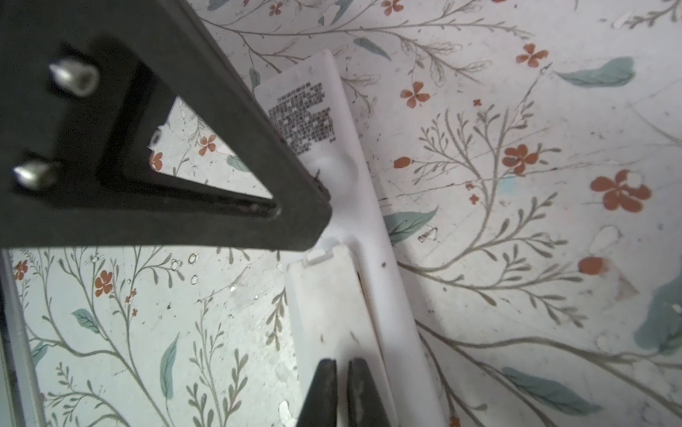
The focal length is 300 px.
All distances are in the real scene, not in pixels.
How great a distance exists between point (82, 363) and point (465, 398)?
0.209 meters

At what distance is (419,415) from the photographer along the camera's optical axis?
3.78 inches

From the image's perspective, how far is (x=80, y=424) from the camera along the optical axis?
0.165 m

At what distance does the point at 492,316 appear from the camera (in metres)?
0.115

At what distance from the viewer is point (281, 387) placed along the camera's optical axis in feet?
0.440

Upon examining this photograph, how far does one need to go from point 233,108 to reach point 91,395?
19.2 cm

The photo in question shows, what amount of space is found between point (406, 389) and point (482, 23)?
163 mm

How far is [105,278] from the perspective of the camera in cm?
19.0

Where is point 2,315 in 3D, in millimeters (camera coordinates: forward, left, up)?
(214, 241, -67)

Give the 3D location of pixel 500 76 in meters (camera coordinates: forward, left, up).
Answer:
(0.140, -0.076, 0.061)

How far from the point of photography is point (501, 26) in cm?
14.7

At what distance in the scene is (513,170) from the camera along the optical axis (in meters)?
0.126

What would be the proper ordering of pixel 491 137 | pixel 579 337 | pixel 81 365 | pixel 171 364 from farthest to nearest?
1. pixel 81 365
2. pixel 171 364
3. pixel 491 137
4. pixel 579 337

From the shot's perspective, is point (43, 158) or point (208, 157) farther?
point (208, 157)

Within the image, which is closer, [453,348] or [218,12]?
[453,348]

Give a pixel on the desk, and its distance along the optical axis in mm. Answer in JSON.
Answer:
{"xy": [564, 88], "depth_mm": 128}

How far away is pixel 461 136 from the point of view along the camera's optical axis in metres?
0.138

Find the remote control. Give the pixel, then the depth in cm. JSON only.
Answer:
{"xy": [351, 175], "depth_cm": 12.9}

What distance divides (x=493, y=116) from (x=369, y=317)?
0.102m
